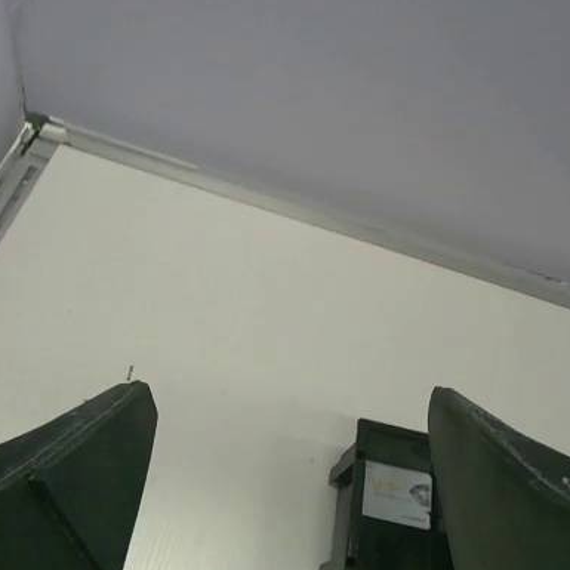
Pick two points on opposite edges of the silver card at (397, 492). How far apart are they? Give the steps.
Physical size ≈ 5.4 cm
Edge pixels: (391, 521), (403, 467)
Size in the image = √((403 − 391)² + (521 − 467)²) = 55 px
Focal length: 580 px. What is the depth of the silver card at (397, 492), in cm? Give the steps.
Distance = focal length × physical size / size in the image = 580 × 5.4 / 55 = 56.9 cm
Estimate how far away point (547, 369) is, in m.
0.700
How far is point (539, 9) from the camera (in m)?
0.480
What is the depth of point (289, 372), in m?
0.607
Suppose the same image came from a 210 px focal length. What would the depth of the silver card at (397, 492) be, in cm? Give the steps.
Distance = focal length × physical size / size in the image = 210 × 5.4 / 55 = 20.6 cm
